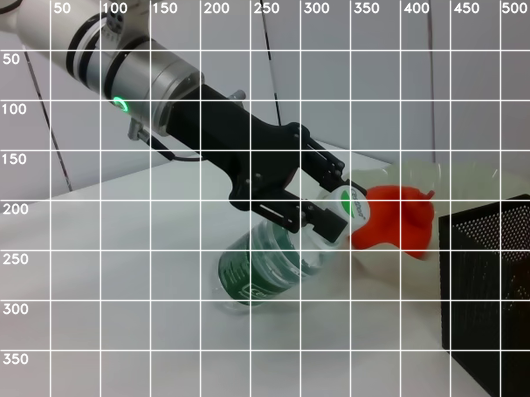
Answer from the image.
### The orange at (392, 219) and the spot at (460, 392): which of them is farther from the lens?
orange at (392, 219)

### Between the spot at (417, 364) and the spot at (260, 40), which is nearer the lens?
spot at (417, 364)

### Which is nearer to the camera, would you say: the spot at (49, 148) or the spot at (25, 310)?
spot at (25, 310)

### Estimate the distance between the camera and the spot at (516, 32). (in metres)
0.537

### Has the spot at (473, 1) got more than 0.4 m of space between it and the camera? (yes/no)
Yes

